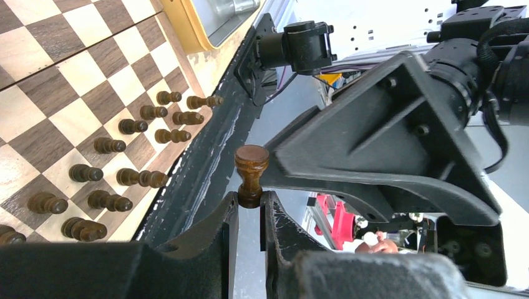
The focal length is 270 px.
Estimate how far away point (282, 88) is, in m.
0.599
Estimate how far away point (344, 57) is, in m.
0.461
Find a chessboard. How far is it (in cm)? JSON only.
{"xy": [92, 57], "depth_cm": 23.1}
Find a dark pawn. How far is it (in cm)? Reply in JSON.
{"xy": [45, 204], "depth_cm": 18.7}
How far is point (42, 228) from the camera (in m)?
0.201
